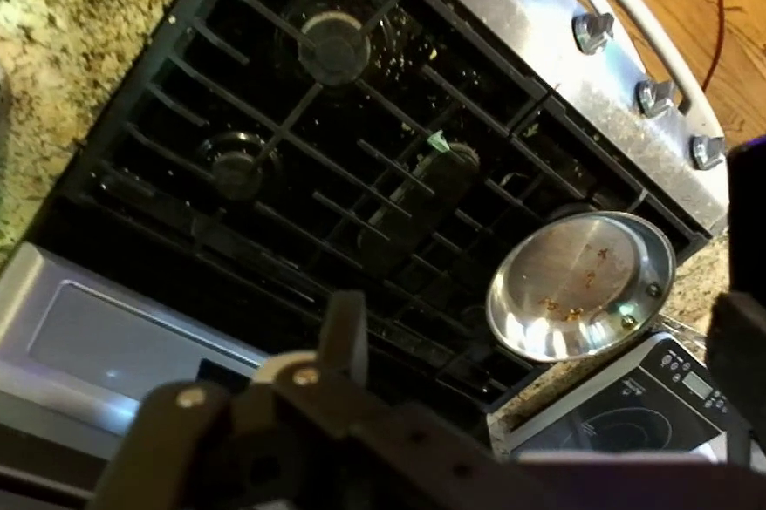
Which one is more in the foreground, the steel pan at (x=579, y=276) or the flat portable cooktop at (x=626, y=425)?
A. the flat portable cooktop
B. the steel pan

B

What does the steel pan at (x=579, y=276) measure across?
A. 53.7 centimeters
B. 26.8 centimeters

B

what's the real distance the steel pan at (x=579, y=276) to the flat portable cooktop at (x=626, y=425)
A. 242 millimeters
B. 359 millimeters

B

